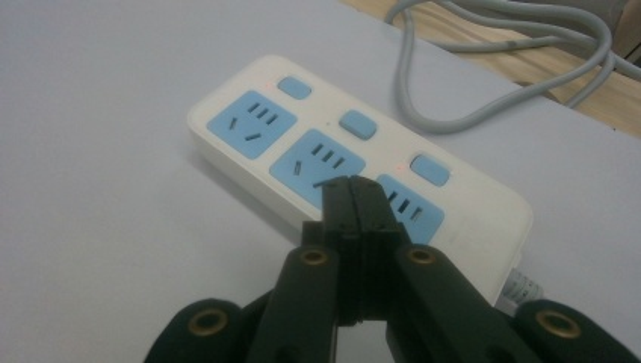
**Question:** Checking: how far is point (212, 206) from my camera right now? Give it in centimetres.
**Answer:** ~17.4cm

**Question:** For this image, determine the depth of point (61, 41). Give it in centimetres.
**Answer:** ~23.4cm

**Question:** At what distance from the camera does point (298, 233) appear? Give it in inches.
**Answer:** ~6.7in

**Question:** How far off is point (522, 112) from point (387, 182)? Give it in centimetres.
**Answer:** ~13.4cm

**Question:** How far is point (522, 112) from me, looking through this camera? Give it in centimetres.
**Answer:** ~22.1cm

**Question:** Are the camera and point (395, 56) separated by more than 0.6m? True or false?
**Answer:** false

